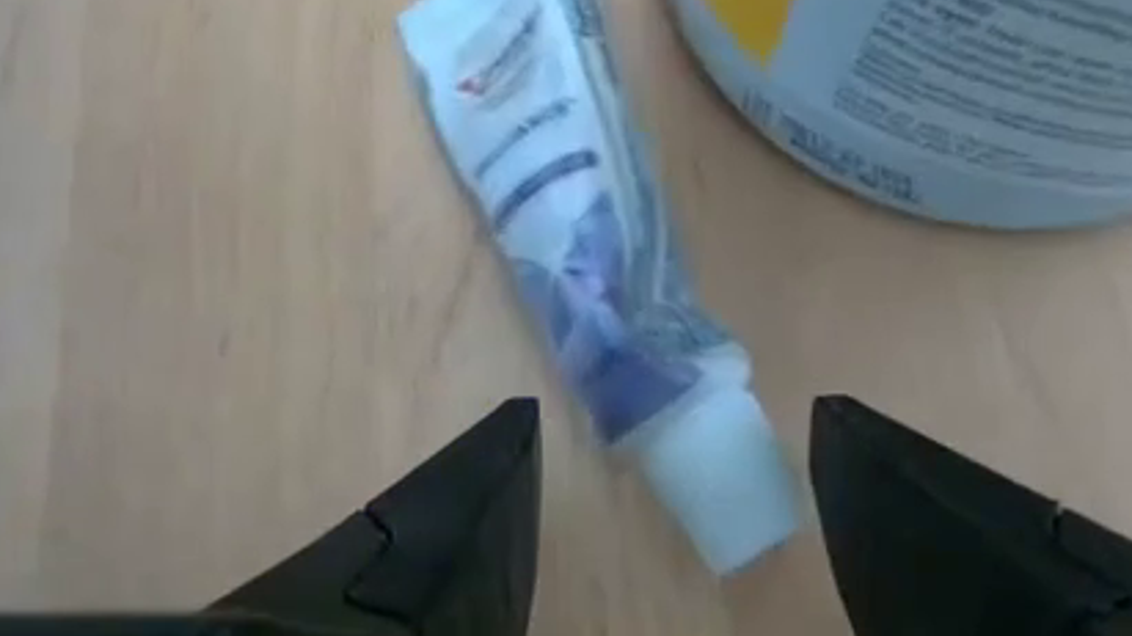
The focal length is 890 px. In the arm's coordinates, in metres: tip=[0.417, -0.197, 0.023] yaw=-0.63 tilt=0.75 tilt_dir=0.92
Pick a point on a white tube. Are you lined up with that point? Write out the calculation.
White tube: pixel (590, 260)
Spot straight below the gripper: (669, 442)
Offset right in the image ≈ -0.010 m
Offset up in the image ≈ 0.022 m
Image right, in the arm's axes = (cos(yaw), sin(yaw)) = (cos(-0.63), sin(-0.63)) = (0.808, -0.589)
Image up, in the arm's axes = (-sin(yaw), cos(yaw)) = (0.589, 0.808)
Move = offset right × image right + offset up × image up = -0.010 × (0.808, -0.589) + 0.022 × (0.589, 0.808) = (0.005, 0.024) m
Target = tip + move = (0.417, -0.197) + (0.005, 0.024) = (0.422, -0.173) m
Distance to move = √(0.005² + 0.024²) = 0.025 m
Lined up (within 0.02 m)? 0.025 ≥ 0.02, so no
